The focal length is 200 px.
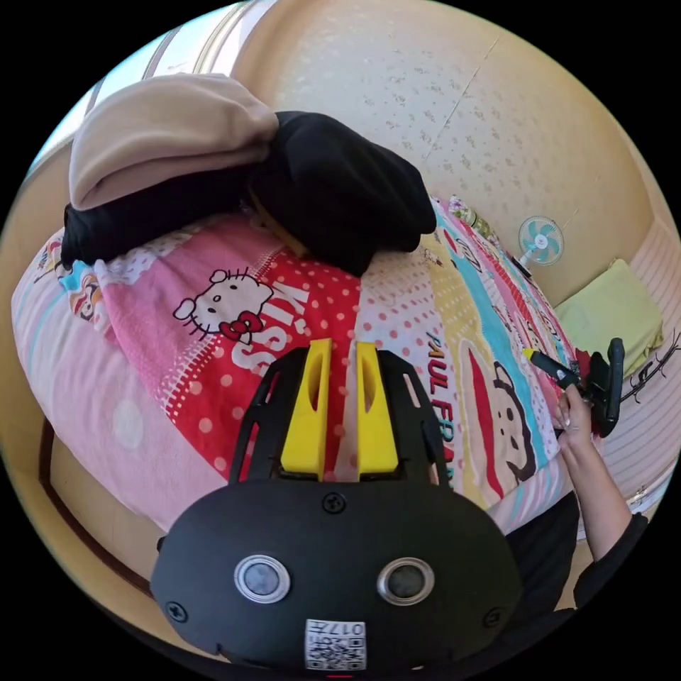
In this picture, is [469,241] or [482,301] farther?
[469,241]

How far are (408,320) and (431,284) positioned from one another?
13.0 centimetres

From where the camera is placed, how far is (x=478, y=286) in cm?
43.8

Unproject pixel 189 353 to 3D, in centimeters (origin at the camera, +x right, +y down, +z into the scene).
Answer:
(-11.5, 0.5, 12.3)

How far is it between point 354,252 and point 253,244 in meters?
0.134

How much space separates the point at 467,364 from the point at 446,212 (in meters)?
1.277

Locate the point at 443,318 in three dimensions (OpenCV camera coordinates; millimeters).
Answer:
(142, -40, 266)

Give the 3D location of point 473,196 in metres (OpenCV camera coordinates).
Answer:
(0.973, -1.135, 1.062)

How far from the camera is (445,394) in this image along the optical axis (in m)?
0.186

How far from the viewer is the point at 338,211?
8.12 inches

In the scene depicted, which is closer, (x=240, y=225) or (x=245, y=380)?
(x=245, y=380)

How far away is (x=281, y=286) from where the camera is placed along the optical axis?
0.647 ft

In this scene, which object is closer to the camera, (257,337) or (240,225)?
(257,337)

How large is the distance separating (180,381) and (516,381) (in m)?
0.448

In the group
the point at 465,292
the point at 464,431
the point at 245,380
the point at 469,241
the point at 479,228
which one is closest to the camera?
the point at 245,380

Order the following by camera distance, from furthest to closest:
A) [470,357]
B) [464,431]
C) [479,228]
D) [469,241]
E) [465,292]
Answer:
[479,228] → [469,241] → [465,292] → [470,357] → [464,431]

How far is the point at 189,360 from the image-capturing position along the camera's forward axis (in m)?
0.120

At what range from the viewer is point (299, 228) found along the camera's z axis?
22.2cm

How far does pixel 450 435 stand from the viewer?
0.534 feet

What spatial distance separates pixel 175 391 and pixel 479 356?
0.341 metres

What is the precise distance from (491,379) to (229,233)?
418 millimetres

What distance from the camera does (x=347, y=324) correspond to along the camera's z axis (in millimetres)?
197

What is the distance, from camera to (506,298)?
53.5 centimetres
